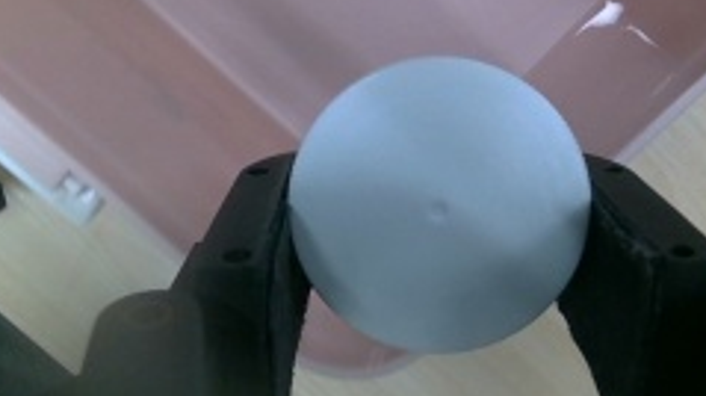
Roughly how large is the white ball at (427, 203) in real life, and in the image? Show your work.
Physical size ≈ 4.0 cm
Opposite edges: (290, 203), (589, 203)
Apparent size = 589 - 290 = 299 px
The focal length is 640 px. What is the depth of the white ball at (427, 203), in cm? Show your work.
Depth = focal length * physical size / apparent size = 640 * 4.0 / 299 = 8.6 cm
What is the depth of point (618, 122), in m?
0.15
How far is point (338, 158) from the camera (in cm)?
8.5
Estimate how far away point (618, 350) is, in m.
0.08
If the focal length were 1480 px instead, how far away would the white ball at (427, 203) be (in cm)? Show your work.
Depth = focal length * physical size / apparent size = 1480 * 4.0 / 299 = 19.8 cm
